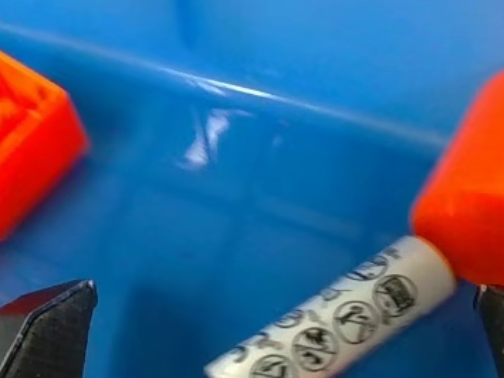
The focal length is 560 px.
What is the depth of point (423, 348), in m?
0.112
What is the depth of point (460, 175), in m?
0.093
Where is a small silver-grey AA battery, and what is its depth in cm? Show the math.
Location: (277, 367)
Edge pixels: (313, 297), (354, 360)
Apparent span = √((354 - 313)² + (360 - 297)²) = 75 px
Physical span ≈ 1.4 cm
Distance = focal length · physical span / apparent span = 560 · 1.4 / 75 = 10.5 cm
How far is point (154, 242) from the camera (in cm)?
12.4
